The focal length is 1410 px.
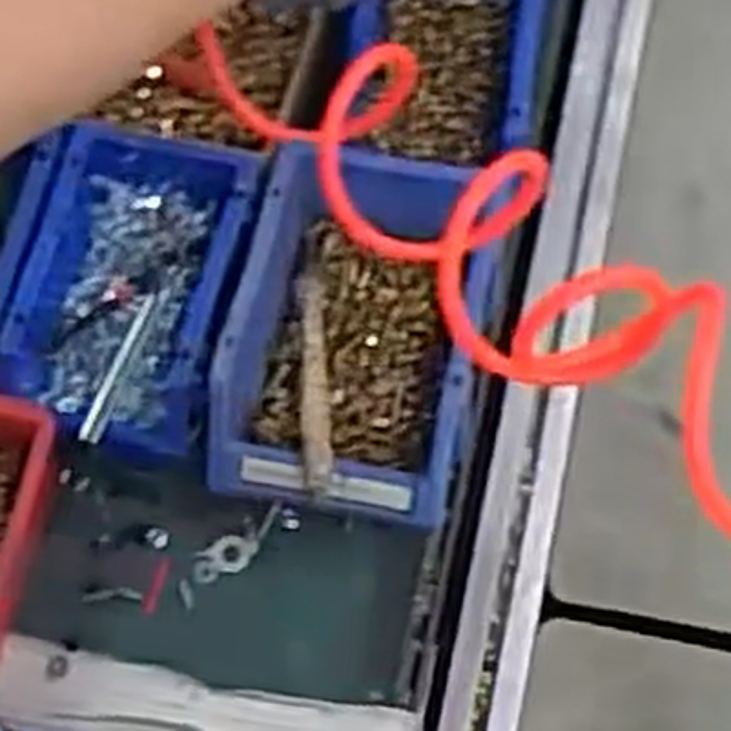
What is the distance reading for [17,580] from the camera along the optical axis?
0.715 metres

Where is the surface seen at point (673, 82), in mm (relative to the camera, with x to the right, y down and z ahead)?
(190, -173, 879)

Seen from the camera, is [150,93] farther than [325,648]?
Yes

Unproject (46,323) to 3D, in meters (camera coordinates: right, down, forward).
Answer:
(-0.169, -0.022, 0.750)

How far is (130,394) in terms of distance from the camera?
74.0cm

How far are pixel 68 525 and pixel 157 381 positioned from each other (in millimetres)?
88

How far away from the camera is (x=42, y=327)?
748 millimetres

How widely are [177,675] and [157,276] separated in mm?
211

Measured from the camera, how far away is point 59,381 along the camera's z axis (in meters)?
0.738

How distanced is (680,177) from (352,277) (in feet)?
0.724

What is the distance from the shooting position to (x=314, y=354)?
0.726 m

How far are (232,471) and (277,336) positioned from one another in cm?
8.9

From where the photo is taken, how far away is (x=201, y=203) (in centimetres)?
78.3

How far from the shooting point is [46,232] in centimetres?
75.1

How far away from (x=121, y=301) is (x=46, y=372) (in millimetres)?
55

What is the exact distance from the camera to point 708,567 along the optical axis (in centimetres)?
72.3

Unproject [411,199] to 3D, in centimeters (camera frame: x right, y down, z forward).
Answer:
(2.3, -8.4, 72.2)

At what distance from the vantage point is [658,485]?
2.424 ft

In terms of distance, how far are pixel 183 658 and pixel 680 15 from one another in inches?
19.81
